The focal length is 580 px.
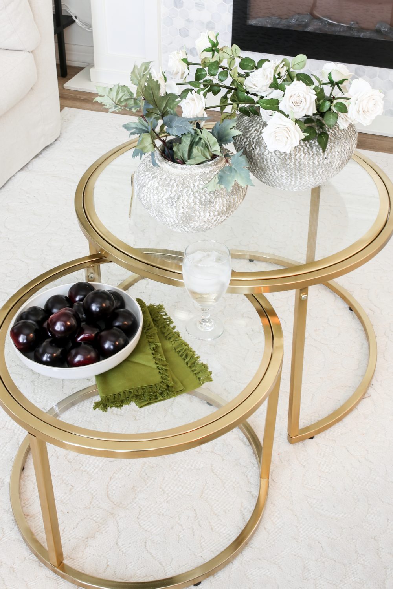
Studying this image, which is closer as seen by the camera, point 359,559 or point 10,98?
point 359,559

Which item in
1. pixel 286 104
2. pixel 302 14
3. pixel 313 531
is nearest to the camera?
pixel 286 104

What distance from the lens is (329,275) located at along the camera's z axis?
1100 millimetres

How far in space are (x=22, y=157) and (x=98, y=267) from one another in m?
1.22

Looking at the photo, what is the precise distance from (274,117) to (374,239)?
0.34 meters

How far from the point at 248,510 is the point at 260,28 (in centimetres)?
212

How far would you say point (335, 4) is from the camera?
245 cm

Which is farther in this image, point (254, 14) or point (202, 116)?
point (254, 14)

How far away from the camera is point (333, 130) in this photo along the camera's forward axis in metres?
1.10

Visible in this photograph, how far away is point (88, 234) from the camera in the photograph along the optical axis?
1188 mm

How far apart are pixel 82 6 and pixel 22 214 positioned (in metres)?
1.52

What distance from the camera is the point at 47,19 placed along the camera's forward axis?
7.34 ft

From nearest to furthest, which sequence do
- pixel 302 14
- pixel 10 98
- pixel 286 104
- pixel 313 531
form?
1. pixel 286 104
2. pixel 313 531
3. pixel 10 98
4. pixel 302 14

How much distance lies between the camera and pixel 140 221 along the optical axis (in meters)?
1.20

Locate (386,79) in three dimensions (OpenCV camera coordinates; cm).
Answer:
(83, -94, 253)

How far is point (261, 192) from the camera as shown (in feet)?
4.06

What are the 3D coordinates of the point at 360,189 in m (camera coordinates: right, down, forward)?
(0.37, -0.24, 1.30)

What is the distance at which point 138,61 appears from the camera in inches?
113

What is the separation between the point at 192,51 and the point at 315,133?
1.91m

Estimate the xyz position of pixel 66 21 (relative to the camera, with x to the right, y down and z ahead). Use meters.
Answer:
(-0.67, -1.40, 2.96)

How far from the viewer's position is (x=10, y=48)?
214cm

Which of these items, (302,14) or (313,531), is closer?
(313,531)

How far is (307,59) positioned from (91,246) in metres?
1.72
